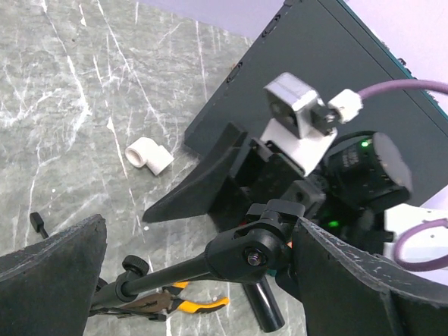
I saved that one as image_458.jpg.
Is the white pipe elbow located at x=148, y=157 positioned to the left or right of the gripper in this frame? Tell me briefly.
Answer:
My answer: left.
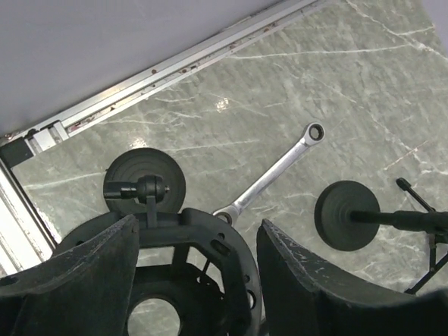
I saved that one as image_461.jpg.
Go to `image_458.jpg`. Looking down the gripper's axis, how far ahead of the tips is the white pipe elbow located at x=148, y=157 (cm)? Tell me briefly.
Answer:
The white pipe elbow located at x=148, y=157: 24.6 cm.
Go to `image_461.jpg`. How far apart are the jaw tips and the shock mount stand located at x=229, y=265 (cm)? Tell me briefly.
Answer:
Estimated at 3.0 cm.
